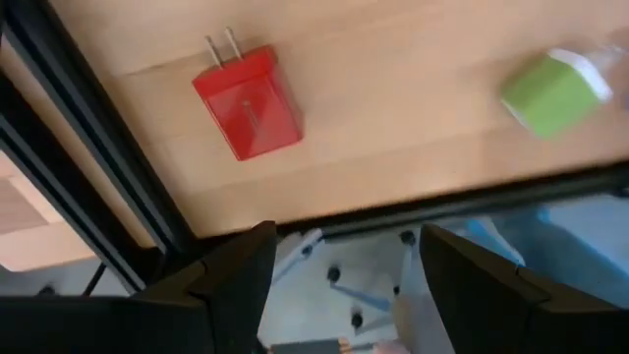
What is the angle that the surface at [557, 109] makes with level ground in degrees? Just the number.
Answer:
6
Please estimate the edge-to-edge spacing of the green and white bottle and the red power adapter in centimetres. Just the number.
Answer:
12.3
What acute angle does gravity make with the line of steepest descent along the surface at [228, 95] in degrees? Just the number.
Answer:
89
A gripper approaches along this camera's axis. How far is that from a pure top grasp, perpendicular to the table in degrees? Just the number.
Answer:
32
